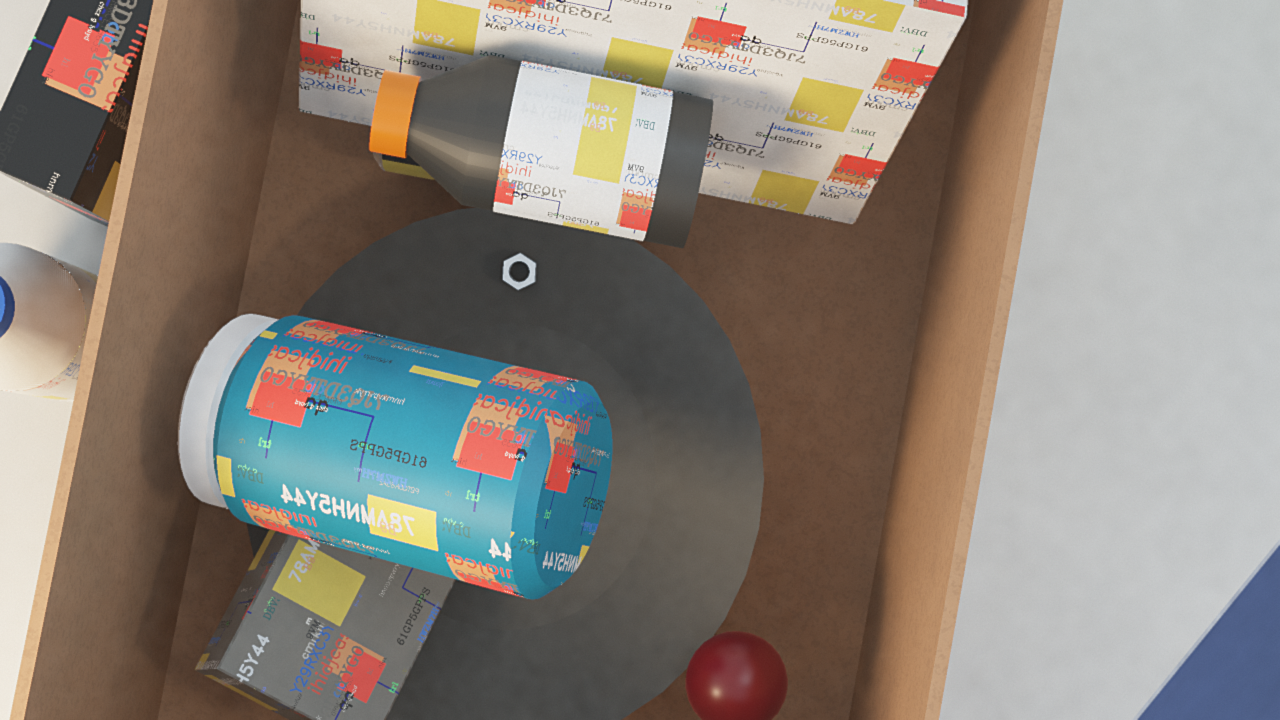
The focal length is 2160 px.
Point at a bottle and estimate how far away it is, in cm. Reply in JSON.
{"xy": [552, 145], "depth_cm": 76.0}
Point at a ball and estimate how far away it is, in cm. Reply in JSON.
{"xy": [736, 678], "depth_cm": 81.9}
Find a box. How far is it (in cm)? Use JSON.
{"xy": [323, 630], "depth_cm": 82.7}
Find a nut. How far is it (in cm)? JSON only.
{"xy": [508, 275], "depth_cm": 87.6}
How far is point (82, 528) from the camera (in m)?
0.739
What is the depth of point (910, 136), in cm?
94.0
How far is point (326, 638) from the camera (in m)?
0.827
